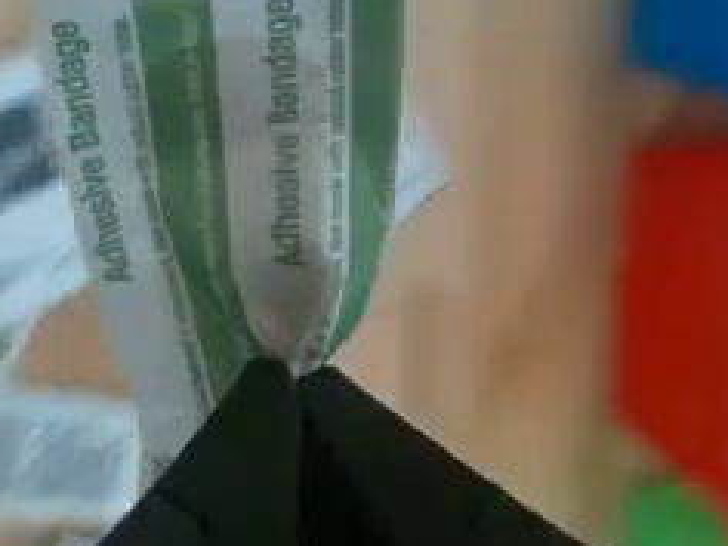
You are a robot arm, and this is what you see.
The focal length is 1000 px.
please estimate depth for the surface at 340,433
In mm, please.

89 mm

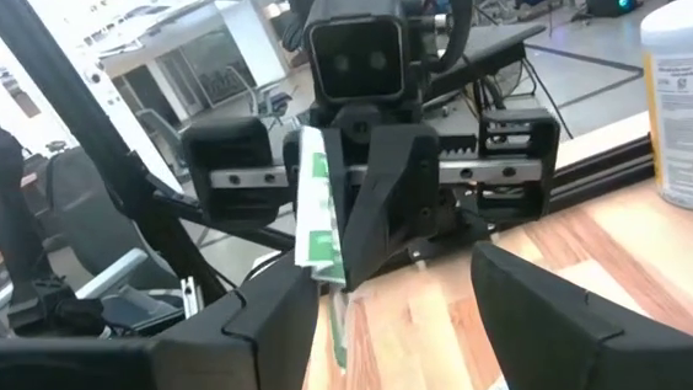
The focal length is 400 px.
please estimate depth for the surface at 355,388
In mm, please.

429 mm

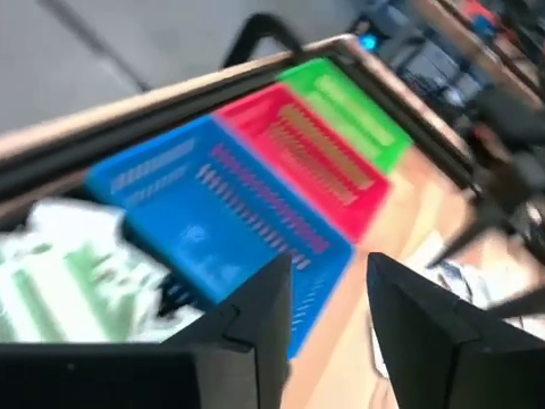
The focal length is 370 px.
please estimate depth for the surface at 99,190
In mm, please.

203 mm

